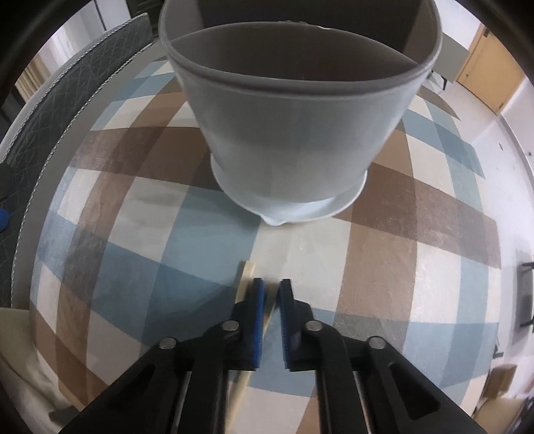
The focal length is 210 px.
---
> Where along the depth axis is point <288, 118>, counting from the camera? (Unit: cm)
5.3
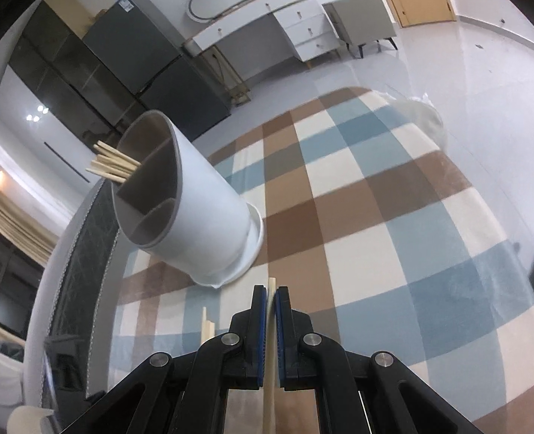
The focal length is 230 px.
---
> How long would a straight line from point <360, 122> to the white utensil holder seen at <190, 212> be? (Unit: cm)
26.7
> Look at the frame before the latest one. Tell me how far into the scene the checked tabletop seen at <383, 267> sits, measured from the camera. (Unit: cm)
13.2
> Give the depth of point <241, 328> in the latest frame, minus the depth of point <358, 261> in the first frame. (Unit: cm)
-4.8
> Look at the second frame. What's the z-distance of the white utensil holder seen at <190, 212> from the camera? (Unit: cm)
18.4
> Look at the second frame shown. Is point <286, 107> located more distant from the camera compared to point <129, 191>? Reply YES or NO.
YES
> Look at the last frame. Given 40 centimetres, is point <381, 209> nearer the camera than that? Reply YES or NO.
YES
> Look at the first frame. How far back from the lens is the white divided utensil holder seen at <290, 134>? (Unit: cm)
5.9
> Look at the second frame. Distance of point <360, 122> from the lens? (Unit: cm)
29.8
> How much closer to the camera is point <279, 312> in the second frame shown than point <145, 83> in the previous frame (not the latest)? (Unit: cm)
12.1
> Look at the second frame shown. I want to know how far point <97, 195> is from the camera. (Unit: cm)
84.8
